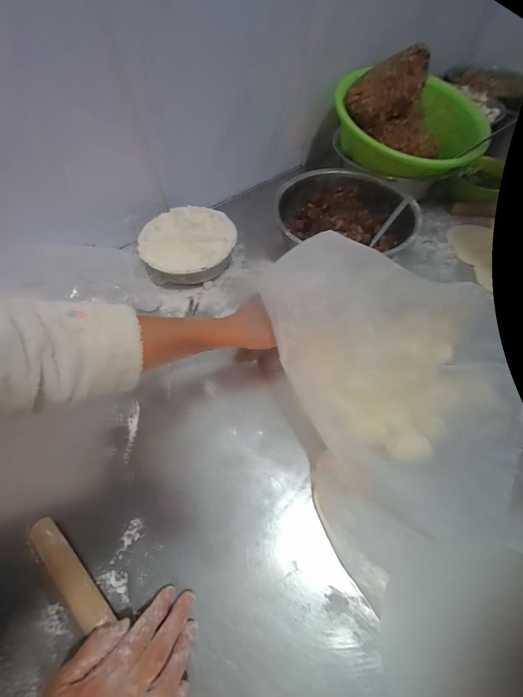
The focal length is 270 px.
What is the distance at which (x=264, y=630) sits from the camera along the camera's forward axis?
28.8 centimetres

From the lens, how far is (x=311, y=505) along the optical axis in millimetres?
342

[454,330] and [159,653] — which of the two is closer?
[159,653]

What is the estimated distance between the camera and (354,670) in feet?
0.897

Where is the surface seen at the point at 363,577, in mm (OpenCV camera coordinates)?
(116, 261, 309)

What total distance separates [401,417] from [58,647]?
459 mm

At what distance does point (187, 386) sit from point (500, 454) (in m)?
0.453

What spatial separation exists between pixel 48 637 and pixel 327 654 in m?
0.291

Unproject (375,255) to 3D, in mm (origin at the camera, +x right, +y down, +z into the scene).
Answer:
(164, -134, 389)

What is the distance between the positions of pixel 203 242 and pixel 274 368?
275 mm

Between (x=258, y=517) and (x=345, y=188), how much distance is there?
64.4 cm

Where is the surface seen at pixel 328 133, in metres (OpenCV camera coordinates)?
(0.183, -0.594, 0.747)

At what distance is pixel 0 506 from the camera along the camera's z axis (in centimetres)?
44.9

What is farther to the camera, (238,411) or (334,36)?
(334,36)

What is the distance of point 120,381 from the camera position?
1.000 ft

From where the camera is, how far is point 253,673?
27.3 cm

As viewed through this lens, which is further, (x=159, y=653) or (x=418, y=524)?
(x=418, y=524)

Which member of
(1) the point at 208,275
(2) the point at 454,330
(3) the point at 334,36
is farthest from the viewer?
(3) the point at 334,36

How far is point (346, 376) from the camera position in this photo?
360mm

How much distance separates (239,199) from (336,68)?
0.537 m

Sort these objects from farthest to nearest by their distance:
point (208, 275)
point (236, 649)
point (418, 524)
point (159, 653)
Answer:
point (208, 275) → point (418, 524) → point (236, 649) → point (159, 653)

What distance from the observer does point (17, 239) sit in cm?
44.4

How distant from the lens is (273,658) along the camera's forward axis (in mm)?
279
